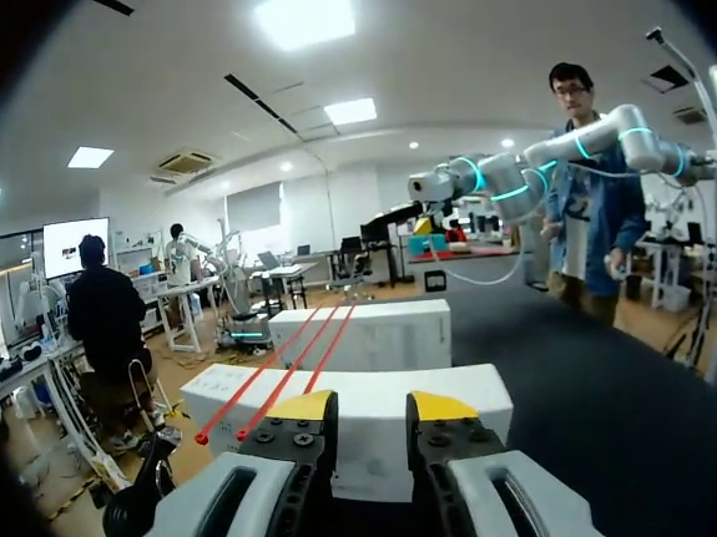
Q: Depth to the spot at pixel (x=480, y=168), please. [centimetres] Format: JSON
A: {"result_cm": 55.8}
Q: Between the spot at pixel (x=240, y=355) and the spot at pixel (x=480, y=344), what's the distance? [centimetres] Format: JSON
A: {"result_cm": 254.9}
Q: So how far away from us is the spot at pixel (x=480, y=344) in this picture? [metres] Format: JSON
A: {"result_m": 0.448}
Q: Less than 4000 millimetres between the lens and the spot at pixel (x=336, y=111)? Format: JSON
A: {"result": true}
